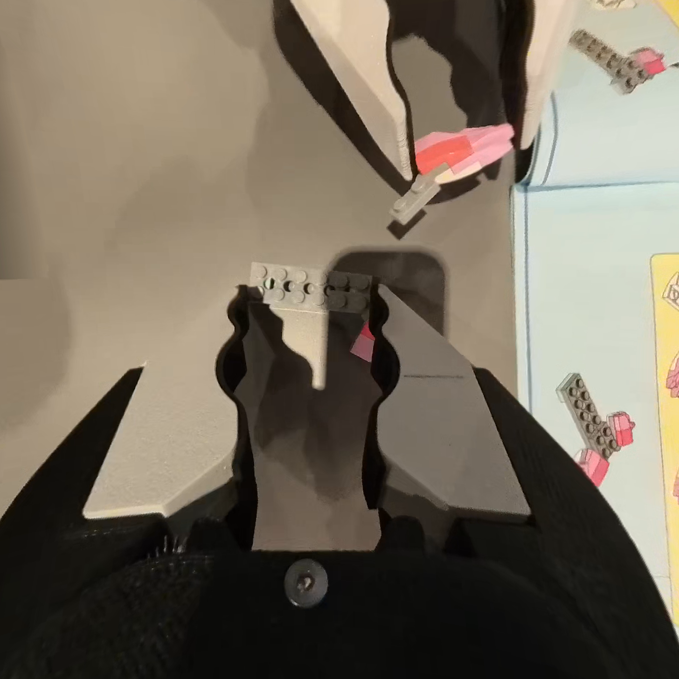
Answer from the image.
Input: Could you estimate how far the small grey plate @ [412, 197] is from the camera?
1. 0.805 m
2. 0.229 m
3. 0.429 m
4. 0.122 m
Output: 4
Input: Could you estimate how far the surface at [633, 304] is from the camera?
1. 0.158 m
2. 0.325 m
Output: 1
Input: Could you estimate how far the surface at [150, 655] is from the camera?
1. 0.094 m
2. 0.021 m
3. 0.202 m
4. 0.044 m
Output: 4
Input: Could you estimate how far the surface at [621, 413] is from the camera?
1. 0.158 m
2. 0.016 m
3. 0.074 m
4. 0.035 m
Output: 1
